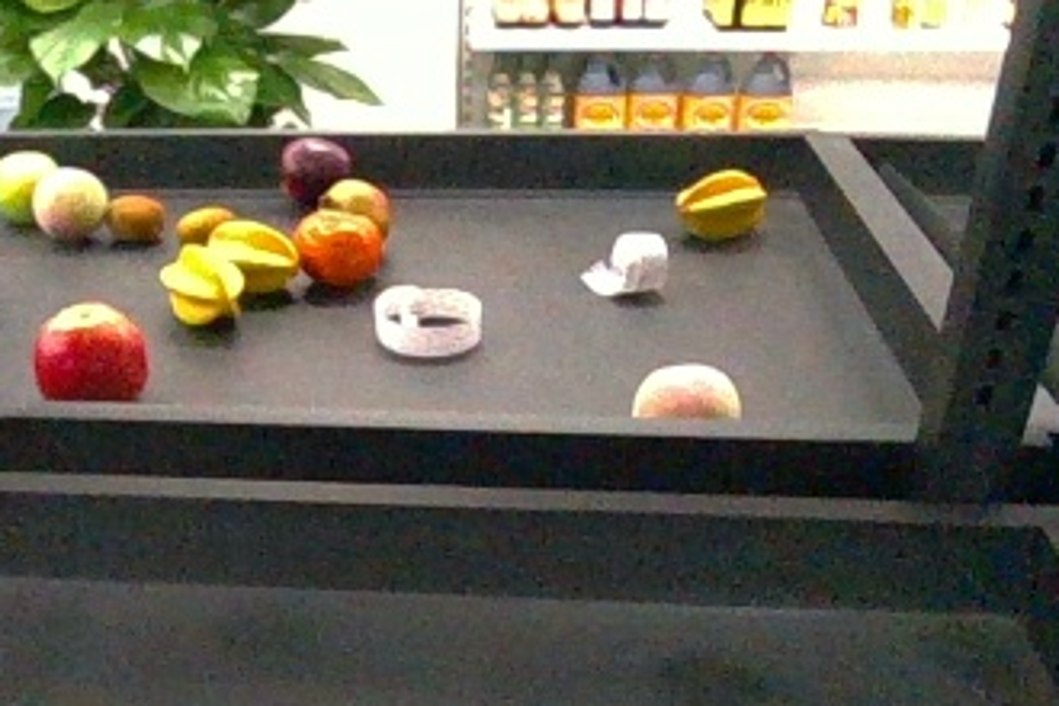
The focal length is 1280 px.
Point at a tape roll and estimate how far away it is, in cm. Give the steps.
Position in the image: (425, 322)
Endpoints: (377, 322), (479, 322)
Size in pixels = 479 − 377 = 102 px
Real size ≈ 9.4 cm
Depth = focal length × real size / size in pixels = 1280 × 9.4 / 102 = 118.0 cm
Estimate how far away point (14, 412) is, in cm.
93.4
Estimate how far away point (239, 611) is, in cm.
83.1
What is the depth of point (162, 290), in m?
1.30
